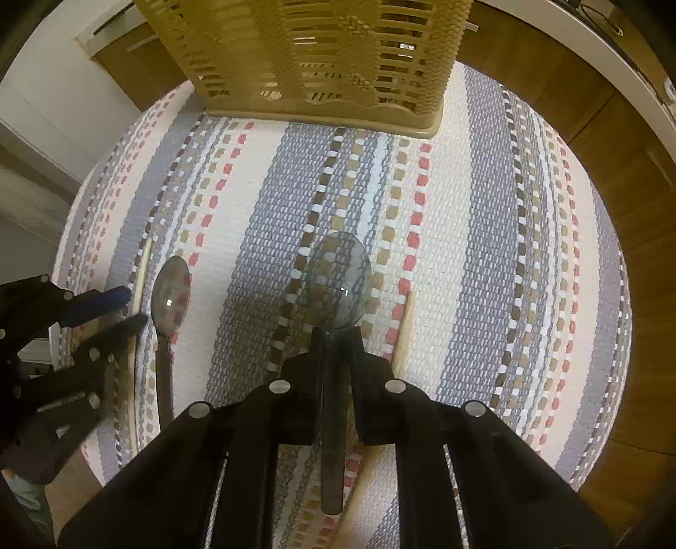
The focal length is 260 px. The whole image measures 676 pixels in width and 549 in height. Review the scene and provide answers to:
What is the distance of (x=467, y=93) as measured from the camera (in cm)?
15.3

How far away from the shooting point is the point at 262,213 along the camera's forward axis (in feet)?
0.482

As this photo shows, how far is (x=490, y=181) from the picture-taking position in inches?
5.43

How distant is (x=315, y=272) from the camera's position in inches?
5.41

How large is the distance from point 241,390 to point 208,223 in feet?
0.343

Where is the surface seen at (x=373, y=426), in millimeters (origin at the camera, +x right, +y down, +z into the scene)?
(11, 45, 67)

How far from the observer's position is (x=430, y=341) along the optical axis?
126mm

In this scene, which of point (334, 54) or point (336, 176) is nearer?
point (334, 54)

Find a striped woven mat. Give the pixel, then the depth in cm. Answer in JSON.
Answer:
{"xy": [262, 203], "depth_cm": 14.8}

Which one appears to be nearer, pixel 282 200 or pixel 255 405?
pixel 255 405

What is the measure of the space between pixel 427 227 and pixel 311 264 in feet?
0.220

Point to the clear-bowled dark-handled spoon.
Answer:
(338, 281)

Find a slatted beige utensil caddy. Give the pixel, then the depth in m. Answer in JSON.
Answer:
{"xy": [313, 63], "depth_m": 0.107}

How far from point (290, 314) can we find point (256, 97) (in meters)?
0.147

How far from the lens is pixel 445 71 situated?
94mm

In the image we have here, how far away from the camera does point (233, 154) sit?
0.519 feet

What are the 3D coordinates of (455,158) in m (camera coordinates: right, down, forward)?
(0.076, -0.075, 0.143)

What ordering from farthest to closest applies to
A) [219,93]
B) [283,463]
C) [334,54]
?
[219,93]
[283,463]
[334,54]

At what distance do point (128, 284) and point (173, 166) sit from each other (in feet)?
0.322

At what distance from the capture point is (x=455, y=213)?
5.37 inches
